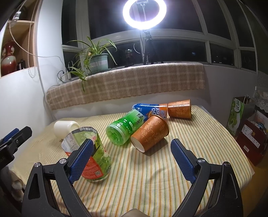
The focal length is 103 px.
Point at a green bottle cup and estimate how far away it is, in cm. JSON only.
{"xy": [124, 128], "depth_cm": 26.4}
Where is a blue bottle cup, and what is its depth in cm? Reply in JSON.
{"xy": [147, 108], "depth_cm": 34.0}
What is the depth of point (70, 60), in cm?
80.8
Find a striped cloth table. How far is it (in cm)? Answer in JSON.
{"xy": [150, 175], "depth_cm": 17.7}
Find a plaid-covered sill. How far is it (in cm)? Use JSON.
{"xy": [134, 83], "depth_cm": 44.7}
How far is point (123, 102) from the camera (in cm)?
49.2
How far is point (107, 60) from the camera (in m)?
0.578
